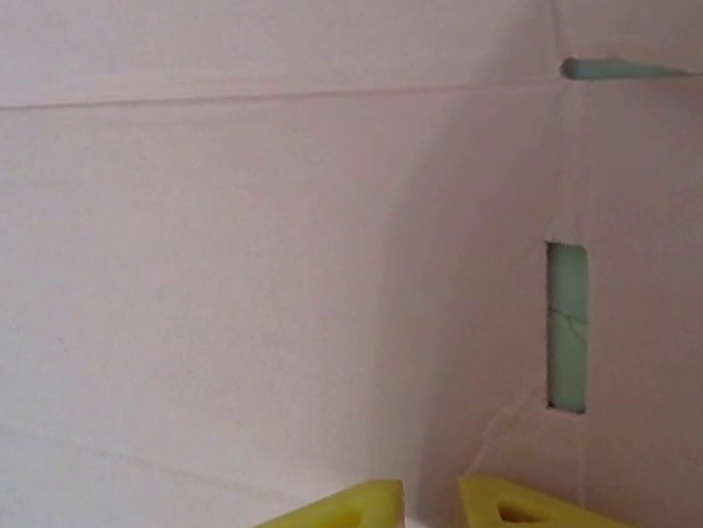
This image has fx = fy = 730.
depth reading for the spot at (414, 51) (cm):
8.3
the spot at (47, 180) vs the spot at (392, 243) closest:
spot at (392, 243)
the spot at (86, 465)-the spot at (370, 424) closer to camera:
spot at (370, 424)
